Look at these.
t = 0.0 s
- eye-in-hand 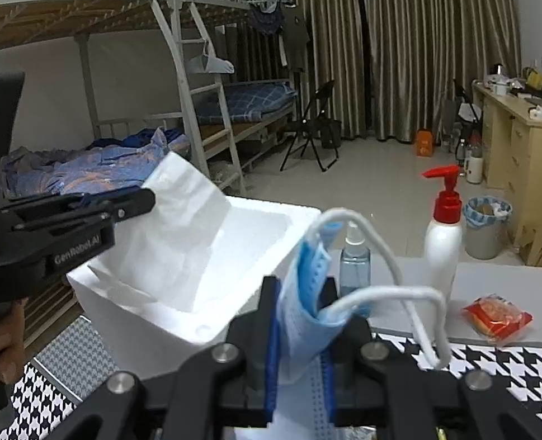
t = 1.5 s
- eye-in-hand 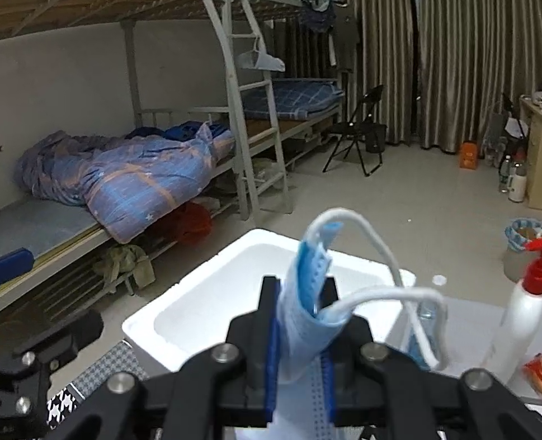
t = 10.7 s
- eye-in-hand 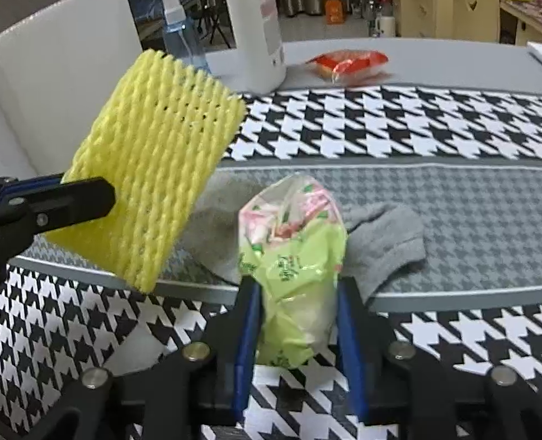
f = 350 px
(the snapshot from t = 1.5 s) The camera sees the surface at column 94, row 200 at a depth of 1.33 m.
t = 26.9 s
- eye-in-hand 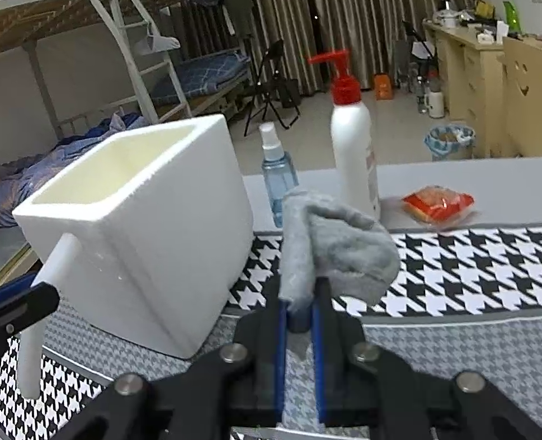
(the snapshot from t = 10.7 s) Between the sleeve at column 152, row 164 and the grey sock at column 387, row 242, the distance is 0.12 m.
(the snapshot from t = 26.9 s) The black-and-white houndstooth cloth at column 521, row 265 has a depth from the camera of 0.27 m.
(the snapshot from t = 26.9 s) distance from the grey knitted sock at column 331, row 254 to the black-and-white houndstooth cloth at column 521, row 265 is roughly 0.27 m
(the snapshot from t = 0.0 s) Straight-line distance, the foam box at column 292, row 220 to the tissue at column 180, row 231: 0.10 m.
